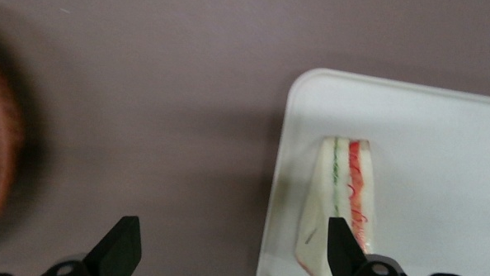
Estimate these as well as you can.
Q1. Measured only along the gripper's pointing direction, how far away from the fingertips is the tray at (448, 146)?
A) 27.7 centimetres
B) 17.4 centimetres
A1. B

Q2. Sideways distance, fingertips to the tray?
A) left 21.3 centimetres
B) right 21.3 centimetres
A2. B

